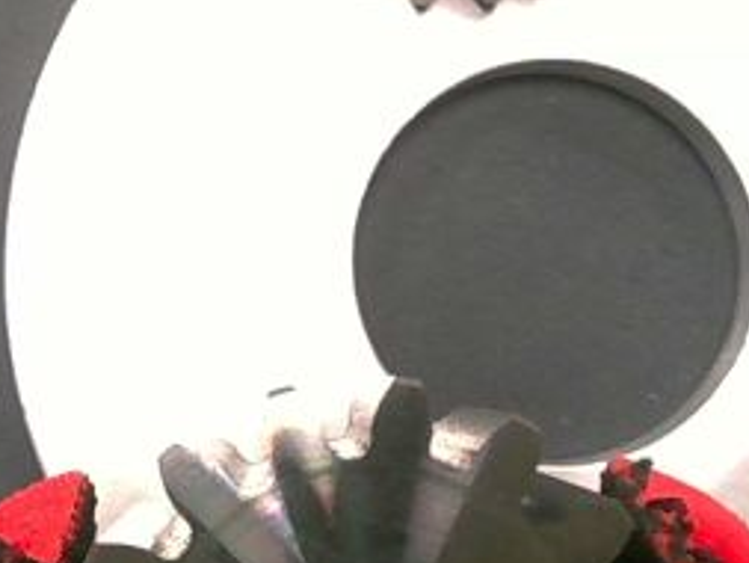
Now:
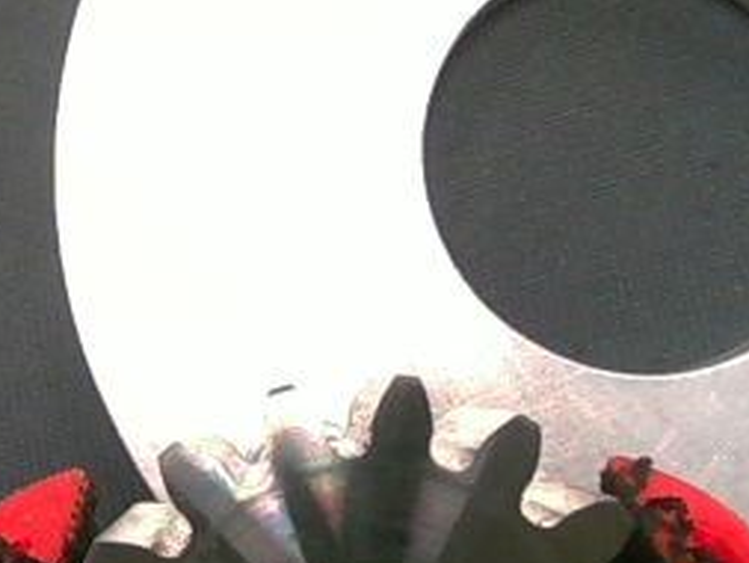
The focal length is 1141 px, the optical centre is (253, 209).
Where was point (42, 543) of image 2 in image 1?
on the gripper
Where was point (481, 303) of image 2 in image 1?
hidden
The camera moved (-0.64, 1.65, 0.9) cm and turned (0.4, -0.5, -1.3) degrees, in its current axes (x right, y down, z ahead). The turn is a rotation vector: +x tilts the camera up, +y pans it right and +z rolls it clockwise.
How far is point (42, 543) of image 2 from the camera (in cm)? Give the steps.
In image 1: it moves with the camera, so can't triangulate
Estimated depth ≈ 8.3 cm
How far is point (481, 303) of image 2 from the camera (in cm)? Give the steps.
In image 1: hidden, so can't triangulate
Estimated depth ≈ 13.8 cm
